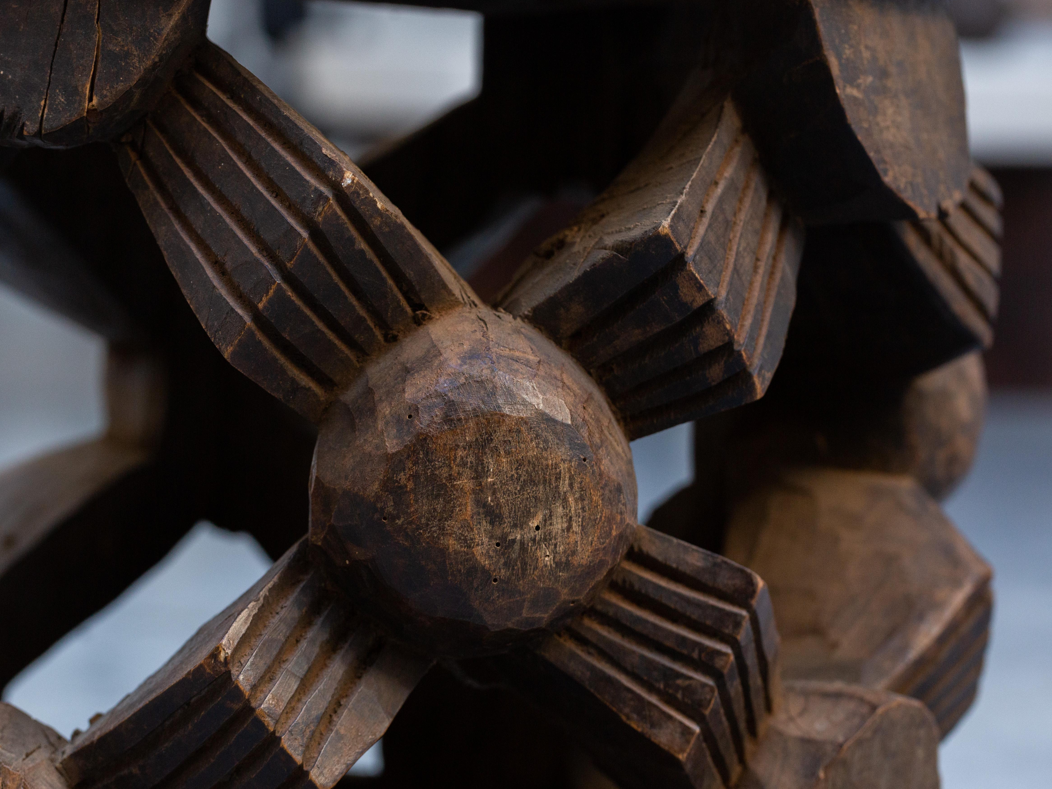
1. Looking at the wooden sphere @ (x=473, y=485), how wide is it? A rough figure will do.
7 cm wide.
